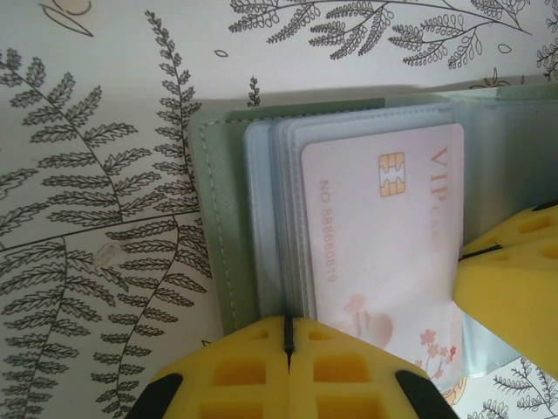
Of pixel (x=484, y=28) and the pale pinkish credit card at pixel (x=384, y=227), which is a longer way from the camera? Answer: pixel (x=484, y=28)
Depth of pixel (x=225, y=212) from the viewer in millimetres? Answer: 87
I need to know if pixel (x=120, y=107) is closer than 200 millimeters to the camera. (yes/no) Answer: yes
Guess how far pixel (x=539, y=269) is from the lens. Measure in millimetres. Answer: 86
